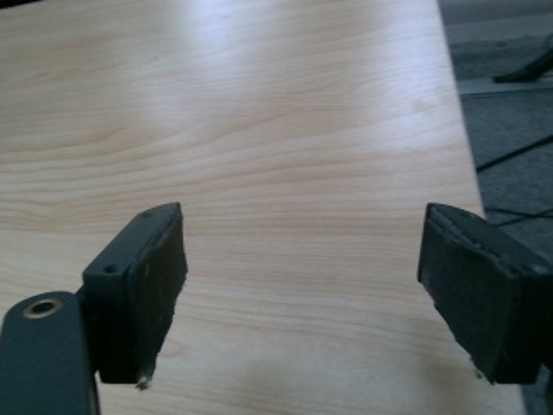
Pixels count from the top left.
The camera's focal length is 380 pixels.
Which of these two is further from the camera: the spot at pixel x=279, y=244, the spot at pixel x=9, y=196?
[a] the spot at pixel x=9, y=196 [b] the spot at pixel x=279, y=244
a

distance from camera to the spot at pixel x=272, y=319?
[a] 0.377 meters [b] 0.131 meters [c] 0.222 meters
b

How far off is the spot at pixel x=246, y=300 from whoever took this picture?
[a] 0.091 meters [b] 0.138 meters
b

I need to know: is the spot at pixel x=44, y=70 nearer the camera than the spot at pixel x=400, y=45 is?
[a] Yes [b] No
b

